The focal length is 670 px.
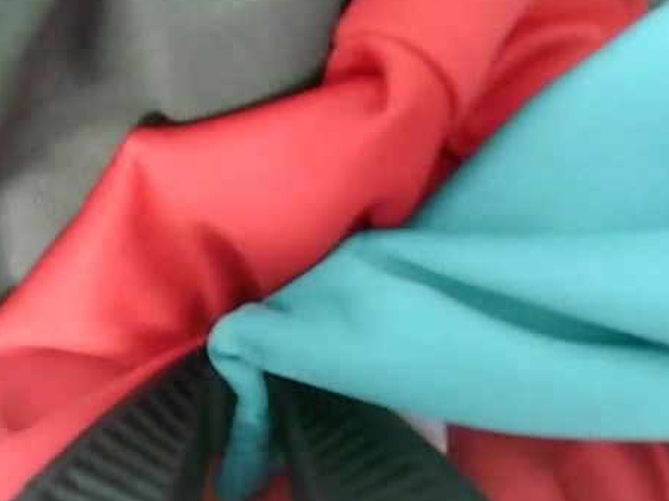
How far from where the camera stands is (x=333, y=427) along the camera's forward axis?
10.4cm

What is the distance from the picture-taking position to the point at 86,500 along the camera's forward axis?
0.084 metres

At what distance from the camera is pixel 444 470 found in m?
0.092

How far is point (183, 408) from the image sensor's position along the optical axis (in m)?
0.104

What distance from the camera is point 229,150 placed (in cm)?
10.9

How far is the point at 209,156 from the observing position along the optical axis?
0.108 metres

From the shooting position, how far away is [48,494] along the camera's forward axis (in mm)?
84

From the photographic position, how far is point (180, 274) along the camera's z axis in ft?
0.371
